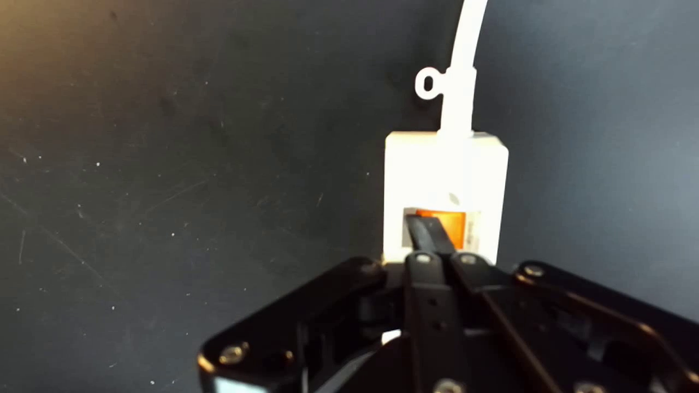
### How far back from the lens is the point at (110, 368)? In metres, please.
about 0.276 m

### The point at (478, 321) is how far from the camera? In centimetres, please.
about 10.7 cm

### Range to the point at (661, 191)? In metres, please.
about 0.195 m

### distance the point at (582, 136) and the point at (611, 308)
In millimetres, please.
about 114 mm

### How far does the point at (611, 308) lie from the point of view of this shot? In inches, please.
about 4.0 in

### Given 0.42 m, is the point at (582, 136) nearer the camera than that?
yes

